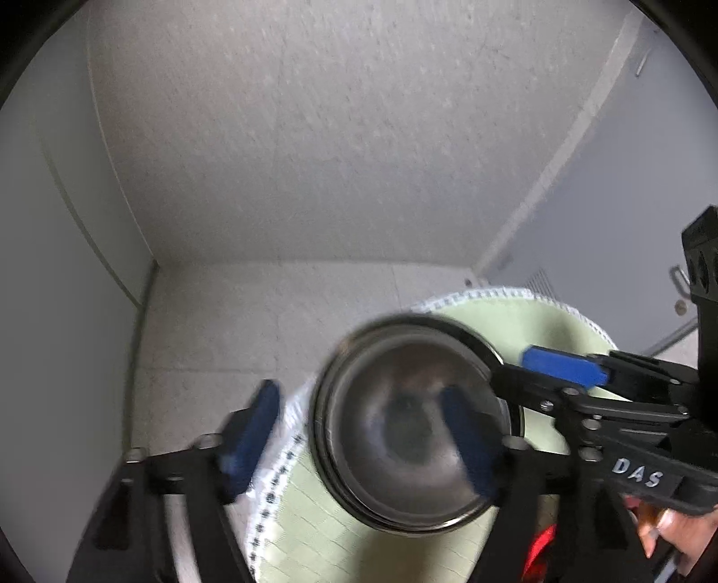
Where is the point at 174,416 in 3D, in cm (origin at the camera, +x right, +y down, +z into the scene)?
(-74.1, 43.7, 87.1)

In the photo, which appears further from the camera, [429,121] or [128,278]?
[128,278]

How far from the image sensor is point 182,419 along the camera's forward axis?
87.4 cm

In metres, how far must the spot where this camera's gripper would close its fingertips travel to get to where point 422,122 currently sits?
0.86

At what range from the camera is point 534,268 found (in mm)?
1074

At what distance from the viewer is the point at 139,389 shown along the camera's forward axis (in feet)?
2.86

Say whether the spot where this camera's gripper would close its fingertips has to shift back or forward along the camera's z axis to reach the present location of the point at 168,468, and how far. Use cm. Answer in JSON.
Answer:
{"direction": "back", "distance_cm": 6.6}

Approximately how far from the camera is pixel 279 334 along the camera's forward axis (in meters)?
1.13

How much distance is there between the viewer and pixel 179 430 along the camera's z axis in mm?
851

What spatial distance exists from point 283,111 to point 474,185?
74.3 cm

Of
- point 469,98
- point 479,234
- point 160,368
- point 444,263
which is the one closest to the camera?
point 469,98

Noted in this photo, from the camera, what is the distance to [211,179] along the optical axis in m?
0.77

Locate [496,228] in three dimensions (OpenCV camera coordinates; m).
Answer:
(0.661, -0.380, 1.178)

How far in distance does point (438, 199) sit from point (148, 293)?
141.0cm

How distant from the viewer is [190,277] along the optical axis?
1.15m

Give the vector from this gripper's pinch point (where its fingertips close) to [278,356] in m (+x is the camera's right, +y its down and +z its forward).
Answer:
(-0.329, 0.165, 0.954)

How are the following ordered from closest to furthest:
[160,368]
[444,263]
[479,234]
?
[160,368] → [479,234] → [444,263]

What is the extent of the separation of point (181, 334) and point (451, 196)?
1.27 metres

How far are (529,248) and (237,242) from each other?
1.31 meters

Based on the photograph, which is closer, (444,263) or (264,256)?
(264,256)

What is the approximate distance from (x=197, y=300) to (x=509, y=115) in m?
1.45

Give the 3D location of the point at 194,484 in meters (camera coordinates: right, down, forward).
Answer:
(-0.049, 0.053, 0.060)

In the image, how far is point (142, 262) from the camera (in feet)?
3.35

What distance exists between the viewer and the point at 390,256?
1.30 meters

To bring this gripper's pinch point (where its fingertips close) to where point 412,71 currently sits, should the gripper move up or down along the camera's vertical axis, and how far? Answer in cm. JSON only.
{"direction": "up", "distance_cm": 68.7}

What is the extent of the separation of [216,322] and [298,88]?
95.7 centimetres
